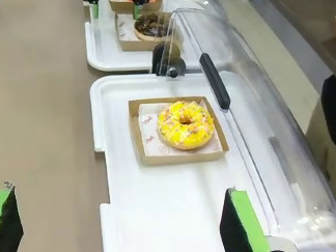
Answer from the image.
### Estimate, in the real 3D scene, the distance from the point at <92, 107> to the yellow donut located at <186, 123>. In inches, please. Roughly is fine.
6 inches

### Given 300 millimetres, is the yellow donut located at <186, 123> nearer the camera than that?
No

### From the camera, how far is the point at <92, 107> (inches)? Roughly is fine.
25 inches

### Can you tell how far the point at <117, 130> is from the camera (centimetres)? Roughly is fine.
63 centimetres

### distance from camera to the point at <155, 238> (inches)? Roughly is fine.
19 inches

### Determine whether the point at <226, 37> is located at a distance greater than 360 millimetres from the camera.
Yes

